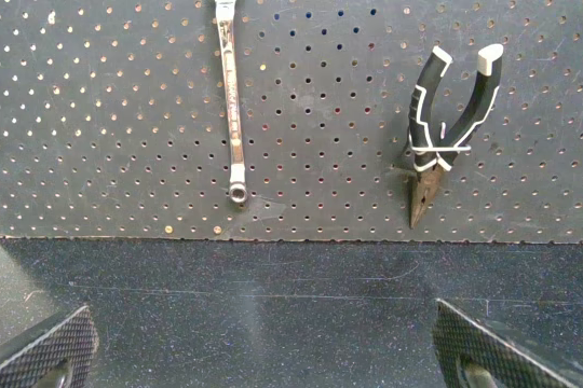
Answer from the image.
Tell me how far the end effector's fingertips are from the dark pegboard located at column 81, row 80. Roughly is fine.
approx. 311 mm
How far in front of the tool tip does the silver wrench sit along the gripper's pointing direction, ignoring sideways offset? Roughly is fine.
approx. 236 mm
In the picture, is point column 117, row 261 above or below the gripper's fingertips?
above
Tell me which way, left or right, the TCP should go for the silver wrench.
left
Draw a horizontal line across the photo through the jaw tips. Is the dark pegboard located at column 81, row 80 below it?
no
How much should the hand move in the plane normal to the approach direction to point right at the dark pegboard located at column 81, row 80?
177 mm left, 25 mm up
